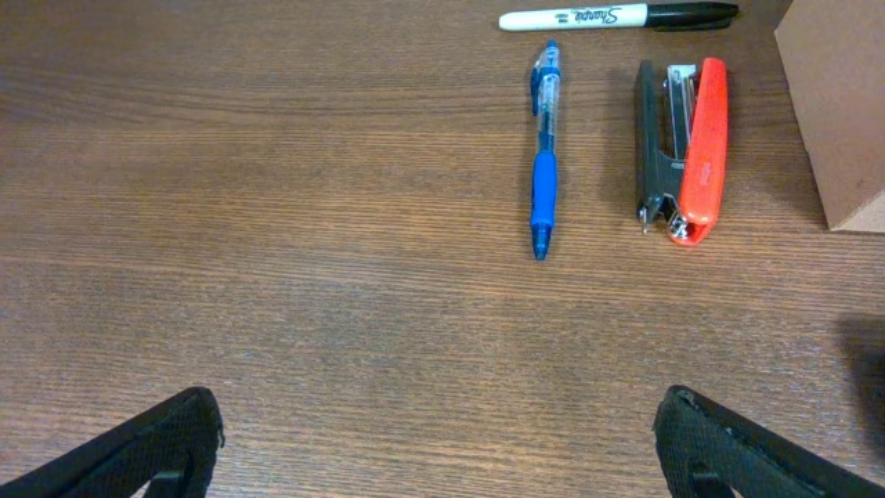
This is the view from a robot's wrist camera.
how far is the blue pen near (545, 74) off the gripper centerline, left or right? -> 2.3 in right
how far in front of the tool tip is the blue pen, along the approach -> 7.8 in
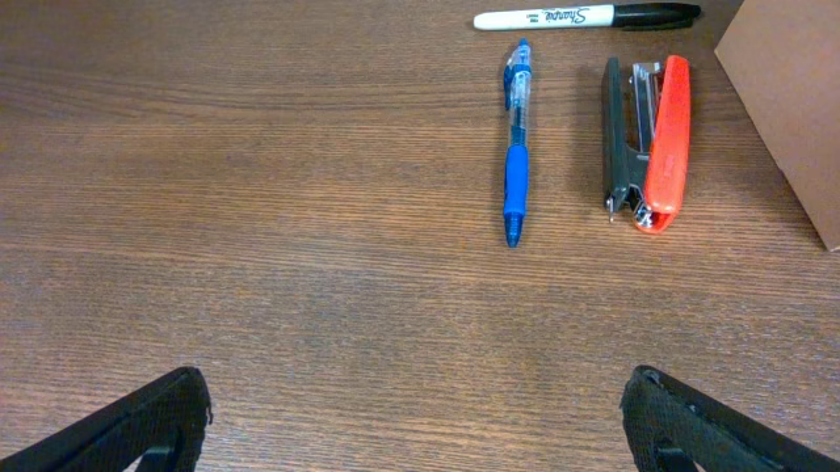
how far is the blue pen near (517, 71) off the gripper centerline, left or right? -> 2.3 in right
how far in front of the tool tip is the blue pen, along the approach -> 7.8 in
